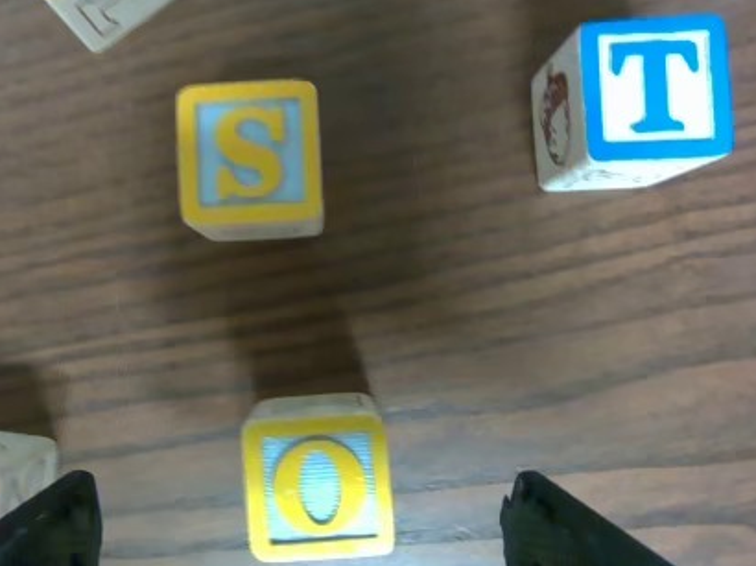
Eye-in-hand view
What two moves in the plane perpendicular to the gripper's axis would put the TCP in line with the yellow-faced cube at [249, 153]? left by 9 millimetres / up by 43 millimetres
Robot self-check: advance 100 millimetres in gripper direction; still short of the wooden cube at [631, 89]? no
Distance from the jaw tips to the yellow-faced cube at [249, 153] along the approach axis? 56 millimetres
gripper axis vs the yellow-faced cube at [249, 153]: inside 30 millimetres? no
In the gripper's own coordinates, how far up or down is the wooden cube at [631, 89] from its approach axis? up by 56 millimetres
